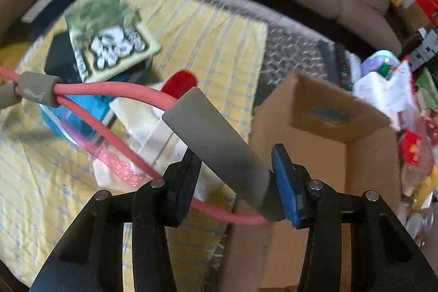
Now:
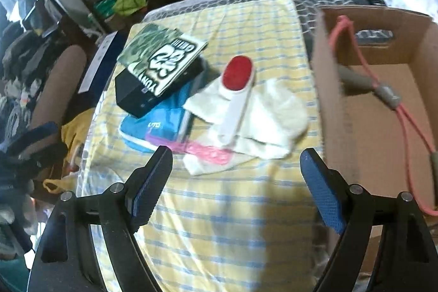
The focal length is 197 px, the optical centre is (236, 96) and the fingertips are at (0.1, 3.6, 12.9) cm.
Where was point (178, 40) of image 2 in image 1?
[133, 29]
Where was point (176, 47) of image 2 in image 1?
[126, 36]
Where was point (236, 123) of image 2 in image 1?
[158, 149]
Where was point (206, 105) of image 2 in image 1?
[132, 114]
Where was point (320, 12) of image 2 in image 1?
[295, 76]
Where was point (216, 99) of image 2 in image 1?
[145, 112]
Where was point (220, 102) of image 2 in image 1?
[148, 117]
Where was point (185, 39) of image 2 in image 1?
[139, 31]
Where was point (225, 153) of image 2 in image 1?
[138, 177]
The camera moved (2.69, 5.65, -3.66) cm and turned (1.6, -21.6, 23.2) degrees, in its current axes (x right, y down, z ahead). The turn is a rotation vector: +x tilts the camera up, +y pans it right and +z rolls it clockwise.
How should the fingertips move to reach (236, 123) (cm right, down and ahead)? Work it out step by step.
In image 1: (158, 149)
Lens distortion: too large to triangulate
Estimated depth ≈ 28.7 cm
Right of the camera = (x - centre x) · depth / focal length = (236 - 236) · 28.7 / 197 = 0.0 cm
Down from the camera = (y - centre y) · depth / focal length = (123 - 96) · 28.7 / 197 = 3.9 cm
From the fingertips = (right, down, depth) - fingertips = (0.0, 3.9, 28.7) - (0.1, 3.6, 12.9) = (-0.1, 0.3, 15.8) cm
If I closed now, would that point be between the fingertips? no
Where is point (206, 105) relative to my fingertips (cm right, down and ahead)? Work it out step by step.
In image 1: (132, 114)
Lens distortion: too large to triangulate
Estimated depth ≈ 33.3 cm
Right of the camera = (x - centre x) · depth / focal length = (206 - 236) · 33.3 / 197 = -5.1 cm
Down from the camera = (y - centre y) · depth / focal length = (105 - 96) · 33.3 / 197 = 1.5 cm
From the fingertips = (right, down, depth) - fingertips = (-5.1, 1.5, 33.3) - (0.1, 3.6, 12.9) = (-5.2, -2.1, 20.4) cm
If I closed now, would that point be between the fingertips? no
